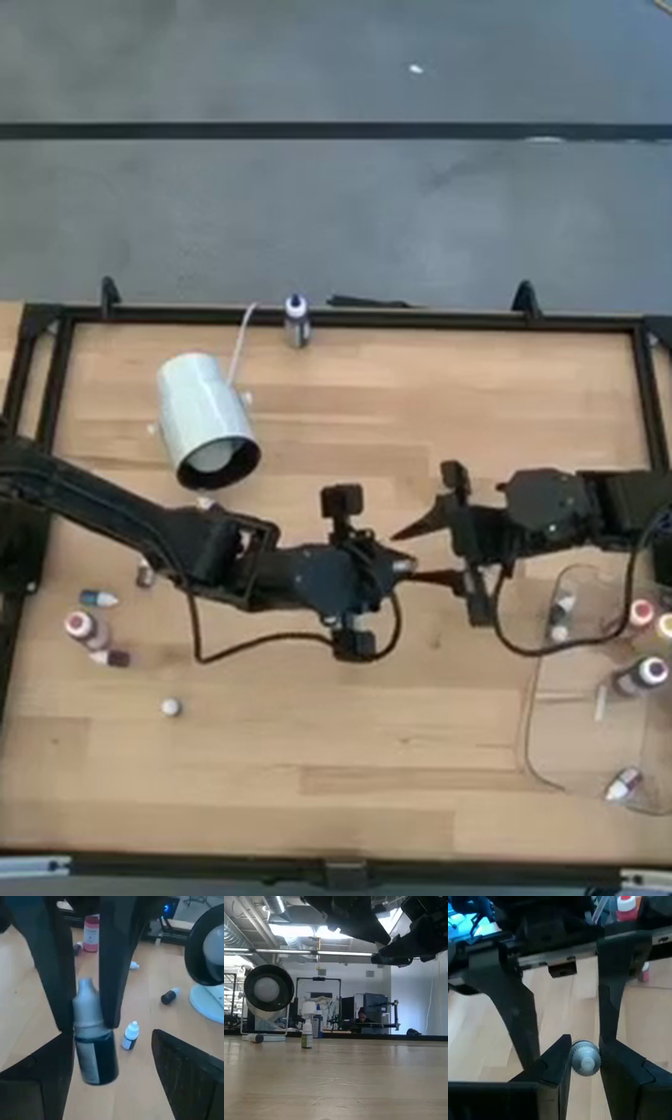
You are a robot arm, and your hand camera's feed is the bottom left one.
The gripper tips — how far from the small dark dropper bottle at x=94, y=1040?
Roughly 2.1cm.
